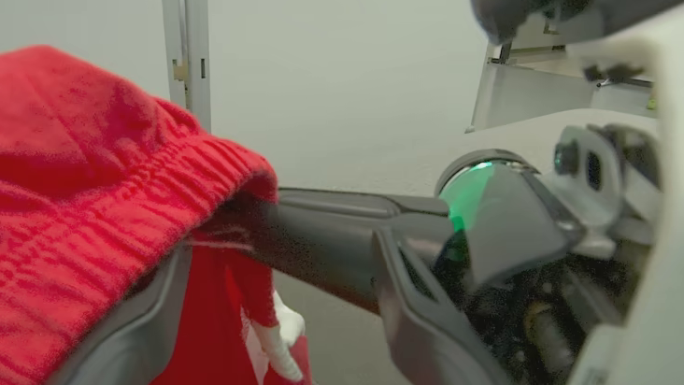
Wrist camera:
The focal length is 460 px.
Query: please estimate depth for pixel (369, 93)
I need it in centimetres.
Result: 115.2
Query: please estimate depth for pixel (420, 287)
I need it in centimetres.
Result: 9.1
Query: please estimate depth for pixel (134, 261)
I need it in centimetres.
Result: 7.8
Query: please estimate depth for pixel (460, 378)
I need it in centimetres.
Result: 7.2
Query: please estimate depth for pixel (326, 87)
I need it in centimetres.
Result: 103.9
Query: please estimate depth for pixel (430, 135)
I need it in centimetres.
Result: 140.8
